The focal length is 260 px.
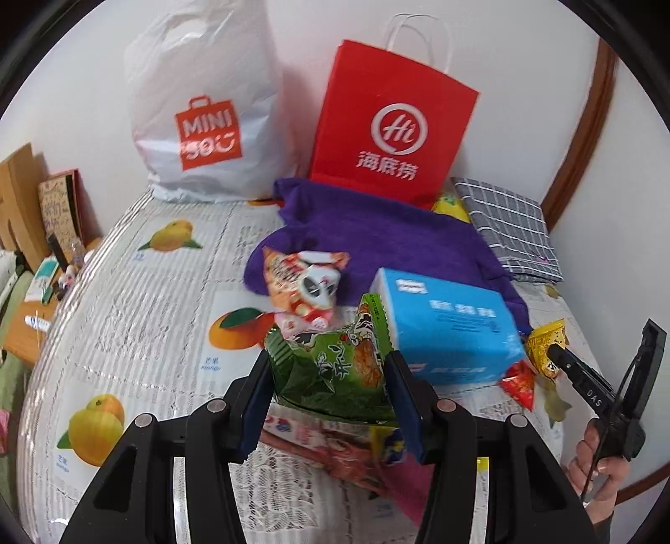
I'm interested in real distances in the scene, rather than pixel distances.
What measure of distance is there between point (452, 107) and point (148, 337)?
0.479m

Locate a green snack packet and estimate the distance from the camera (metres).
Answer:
[335,373], 0.092 metres

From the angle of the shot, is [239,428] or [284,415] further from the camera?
[284,415]

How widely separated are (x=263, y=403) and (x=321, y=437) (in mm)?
82

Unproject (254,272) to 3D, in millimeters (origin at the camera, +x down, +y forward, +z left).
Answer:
(-17, 239, 72)

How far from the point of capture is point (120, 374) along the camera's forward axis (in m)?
0.151

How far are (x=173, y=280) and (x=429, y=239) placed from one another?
378mm

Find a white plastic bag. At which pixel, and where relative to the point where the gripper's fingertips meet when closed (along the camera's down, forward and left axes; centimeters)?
[201, 117], offset (-25.7, 11.5, 16.6)

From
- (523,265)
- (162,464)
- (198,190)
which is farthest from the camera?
(523,265)

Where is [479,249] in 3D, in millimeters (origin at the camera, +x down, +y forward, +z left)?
(-71, 388, -257)

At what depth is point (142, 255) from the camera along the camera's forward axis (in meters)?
0.242

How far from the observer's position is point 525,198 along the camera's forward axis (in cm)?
49.6

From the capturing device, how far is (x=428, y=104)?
285 mm

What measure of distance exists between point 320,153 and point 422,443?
0.382 meters

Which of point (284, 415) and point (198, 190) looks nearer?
point (284, 415)

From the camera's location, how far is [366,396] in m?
0.095

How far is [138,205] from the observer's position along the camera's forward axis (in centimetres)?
30.6

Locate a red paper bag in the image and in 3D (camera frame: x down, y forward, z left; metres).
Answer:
[390, 126], at (-0.240, 0.314, -0.086)

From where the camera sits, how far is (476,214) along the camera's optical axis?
0.418 m

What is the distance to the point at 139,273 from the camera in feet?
0.735
